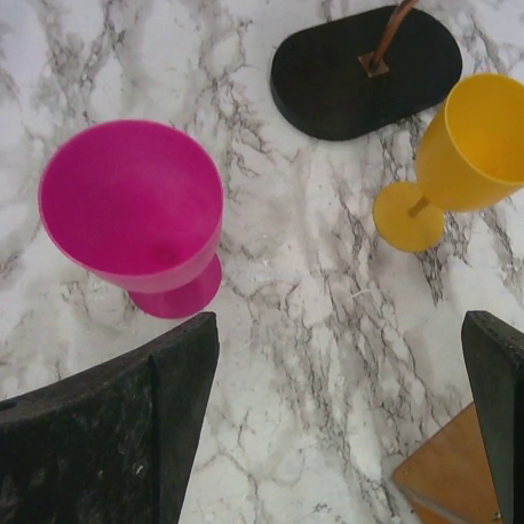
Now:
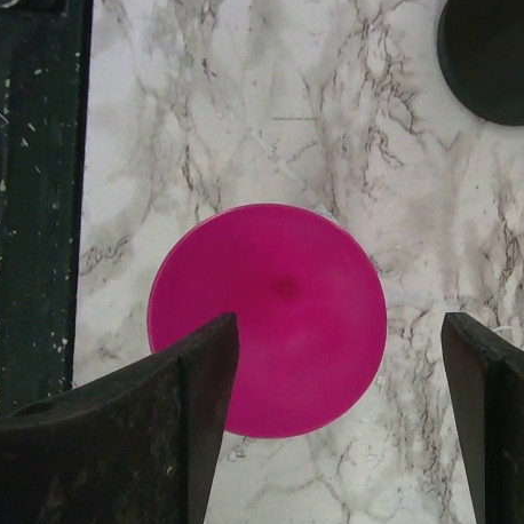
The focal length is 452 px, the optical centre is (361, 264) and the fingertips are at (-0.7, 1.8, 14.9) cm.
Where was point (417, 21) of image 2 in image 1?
[253, 78]
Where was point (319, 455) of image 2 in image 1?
[219, 429]
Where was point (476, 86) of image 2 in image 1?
[304, 114]
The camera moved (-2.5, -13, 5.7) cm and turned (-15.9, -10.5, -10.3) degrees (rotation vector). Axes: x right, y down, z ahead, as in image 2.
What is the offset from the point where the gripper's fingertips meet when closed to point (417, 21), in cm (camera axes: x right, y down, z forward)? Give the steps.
In image 1: (253, 78)
Lens distortion: small
With the camera's turn undone = (253, 78) rotated by (15.9, 10.5, 10.3) degrees = (379, -98)
Shift in y = -98 − 21 = -119 px
Pixels from centre = -98 − 264 = -362 px
Depth = (focal length × move down − pixels from centre × move ahead) / shift = (452 × (-13) − (-362) × 5.7) / (-119) = (-5876 − (-2063.4)) / (-119) = -3812.6 / (-119) = 32.0 cm
Right of the camera = (x − centre x) × depth / focal length = (417 − 361) × 32.0 / 452 = 4.0 cm
Down from the camera = (y − centre y) × depth / focal length = (21 − 264) × 32.0 / 452 = -17.2 cm
Offset = (right, down, depth) − fingertips = (4.0, -17.2, 32.0) − (-0.7, 1.8, 14.9) = (4.7, -19.0, 17.1) cm
Would closing now pinch that exact spot? no
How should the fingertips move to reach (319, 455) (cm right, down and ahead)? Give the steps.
In image 1: (219, 429)
Lens distortion: small
With the camera's turn undone = (219, 429) rotated by (15.9, 10.5, 10.3) degrees = (297, 275)
Shift in y = 275 − 455 = -180 px
Pixels from centre = 275 − 264 = 11 px
Depth = (focal length × move down − pixels from centre × move ahead) / shift = (452 × (-13) − 11 × 5.7) / (-180) = (-5876 − 62.7) / (-180) = -5938.7 / (-180) = 33.0 cm
Right of the camera ≈ -3.1 cm
Down from the camera ≈ 14.1 cm
Offset = (right, down, depth) − fingertips = (-3.1, 14.1, 33.0) − (-0.7, 1.8, 14.9) = (-2.4, 12.3, 18.1) cm
Would closing now pinch that exact spot? no
